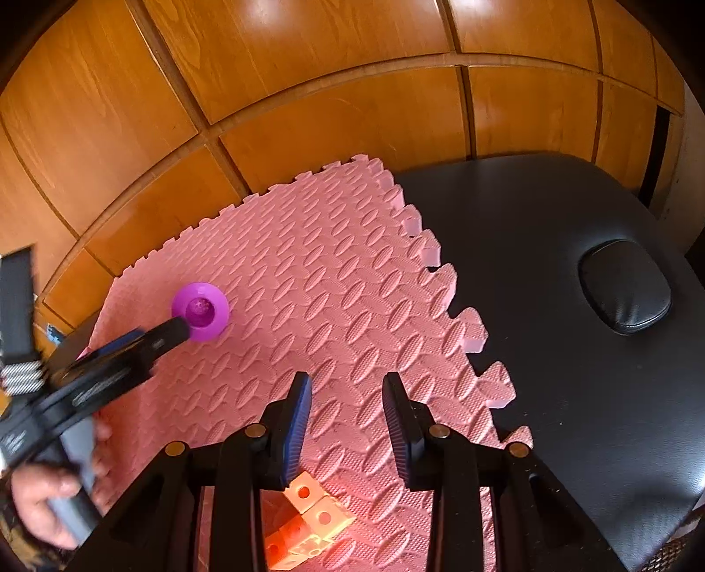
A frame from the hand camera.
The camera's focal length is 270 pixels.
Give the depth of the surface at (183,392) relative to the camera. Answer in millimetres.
Approximately 214 mm.
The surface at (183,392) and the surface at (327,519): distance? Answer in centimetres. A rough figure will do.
Approximately 18 cm.
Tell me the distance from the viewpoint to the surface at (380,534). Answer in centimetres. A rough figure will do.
Approximately 12 cm.
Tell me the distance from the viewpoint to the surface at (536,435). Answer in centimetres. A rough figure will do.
Approximately 12 cm.
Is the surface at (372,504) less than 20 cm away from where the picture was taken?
Yes.
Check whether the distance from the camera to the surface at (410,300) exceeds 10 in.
No.
